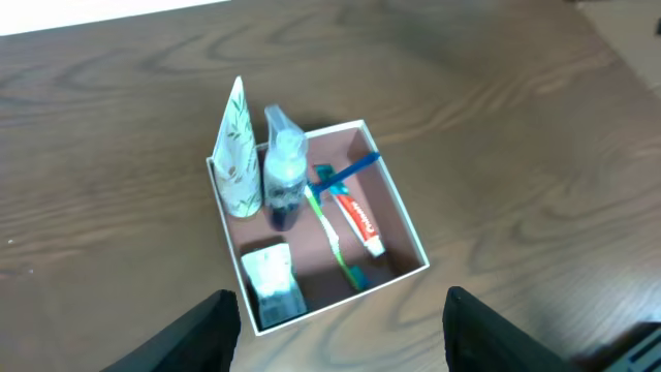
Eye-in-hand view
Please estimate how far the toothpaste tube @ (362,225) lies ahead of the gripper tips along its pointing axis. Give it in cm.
29.3
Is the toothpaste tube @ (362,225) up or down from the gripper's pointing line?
down
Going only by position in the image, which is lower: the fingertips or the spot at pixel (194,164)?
the fingertips
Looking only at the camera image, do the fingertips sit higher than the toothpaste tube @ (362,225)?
no
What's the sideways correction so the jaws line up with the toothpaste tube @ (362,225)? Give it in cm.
3.7 right
